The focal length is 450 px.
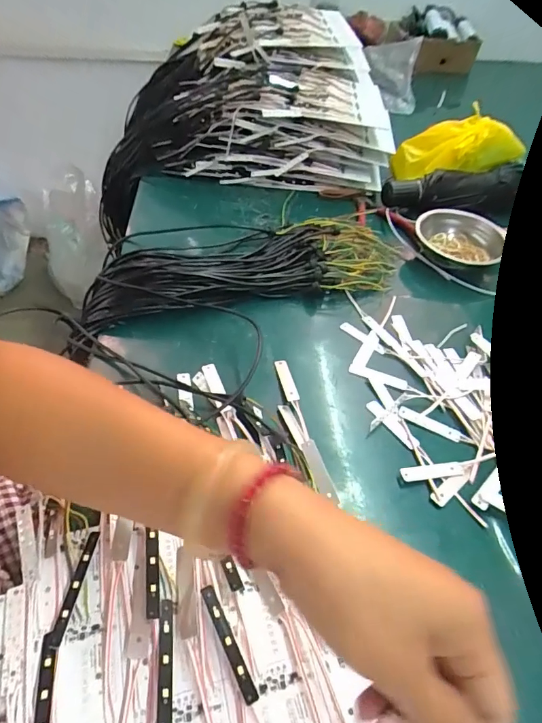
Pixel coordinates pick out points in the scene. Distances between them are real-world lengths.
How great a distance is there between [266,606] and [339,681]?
6.1 cm

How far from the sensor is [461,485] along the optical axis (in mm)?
385

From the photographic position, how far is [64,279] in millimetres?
1505

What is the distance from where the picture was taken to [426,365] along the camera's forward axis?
0.47m

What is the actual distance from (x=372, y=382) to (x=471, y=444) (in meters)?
0.11

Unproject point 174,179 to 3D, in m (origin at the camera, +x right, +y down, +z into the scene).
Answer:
(-0.155, -0.291, 0.714)

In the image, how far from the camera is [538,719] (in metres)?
0.28

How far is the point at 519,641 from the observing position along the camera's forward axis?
29.9cm

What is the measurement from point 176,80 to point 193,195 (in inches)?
10.48

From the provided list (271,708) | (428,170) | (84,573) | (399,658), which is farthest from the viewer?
(428,170)

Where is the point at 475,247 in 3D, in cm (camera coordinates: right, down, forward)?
(28.3, -15.7, 61.6)

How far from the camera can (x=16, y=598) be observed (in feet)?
0.94

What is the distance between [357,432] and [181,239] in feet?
1.07

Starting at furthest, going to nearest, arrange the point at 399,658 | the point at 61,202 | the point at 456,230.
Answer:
the point at 61,202, the point at 456,230, the point at 399,658

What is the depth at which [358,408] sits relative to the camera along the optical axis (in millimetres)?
437

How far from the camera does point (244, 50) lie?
76.2cm

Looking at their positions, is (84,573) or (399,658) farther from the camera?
(84,573)

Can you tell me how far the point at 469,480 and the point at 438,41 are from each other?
110.9cm

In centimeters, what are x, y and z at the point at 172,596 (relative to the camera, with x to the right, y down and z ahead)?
(-6.6, 15.8, 29.9)

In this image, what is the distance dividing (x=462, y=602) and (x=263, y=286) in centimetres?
40.4

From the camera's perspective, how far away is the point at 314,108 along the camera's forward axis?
661 mm

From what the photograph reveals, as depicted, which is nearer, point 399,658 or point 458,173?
point 399,658

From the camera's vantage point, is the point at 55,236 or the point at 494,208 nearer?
the point at 494,208
